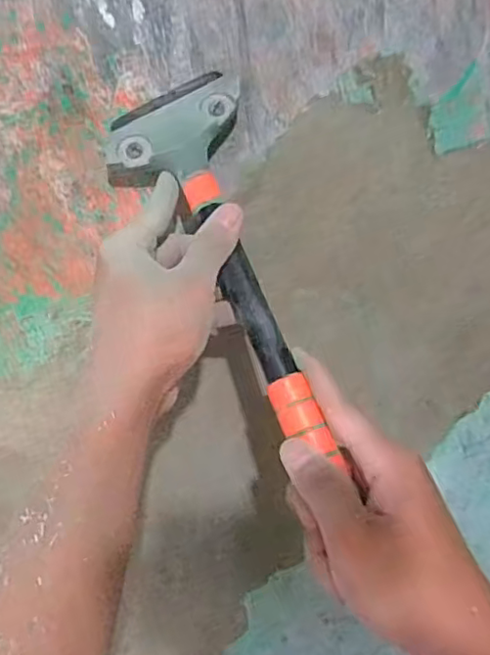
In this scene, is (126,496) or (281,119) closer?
(126,496)

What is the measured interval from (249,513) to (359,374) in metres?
0.146

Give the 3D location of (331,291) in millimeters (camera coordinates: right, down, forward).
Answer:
(68, -29, 480)

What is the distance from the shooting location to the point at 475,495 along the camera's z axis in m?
0.603

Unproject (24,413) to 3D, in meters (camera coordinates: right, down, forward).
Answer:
(-0.155, 0.061, 0.409)

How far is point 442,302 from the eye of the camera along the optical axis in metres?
0.530

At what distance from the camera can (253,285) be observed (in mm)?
353

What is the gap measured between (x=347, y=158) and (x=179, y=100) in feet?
0.464

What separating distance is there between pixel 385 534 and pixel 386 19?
1.213 feet

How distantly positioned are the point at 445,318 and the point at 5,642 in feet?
1.402

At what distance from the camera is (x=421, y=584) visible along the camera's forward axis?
0.265 metres

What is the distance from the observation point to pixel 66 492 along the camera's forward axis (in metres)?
0.277

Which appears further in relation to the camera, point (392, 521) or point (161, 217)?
point (161, 217)

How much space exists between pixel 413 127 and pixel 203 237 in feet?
0.755

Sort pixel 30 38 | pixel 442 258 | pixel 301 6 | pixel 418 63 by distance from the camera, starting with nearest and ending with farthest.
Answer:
pixel 30 38, pixel 301 6, pixel 418 63, pixel 442 258

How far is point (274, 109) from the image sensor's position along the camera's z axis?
43.1 cm

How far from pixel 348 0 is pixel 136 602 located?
48.4cm

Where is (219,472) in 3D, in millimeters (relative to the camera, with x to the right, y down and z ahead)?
(-21, 116, 474)

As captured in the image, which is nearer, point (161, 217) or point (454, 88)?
point (161, 217)

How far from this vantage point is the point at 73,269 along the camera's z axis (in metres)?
0.402

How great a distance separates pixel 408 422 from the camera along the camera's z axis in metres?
0.530

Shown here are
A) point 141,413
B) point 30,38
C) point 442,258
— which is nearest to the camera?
point 141,413

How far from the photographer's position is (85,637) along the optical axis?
0.279 m
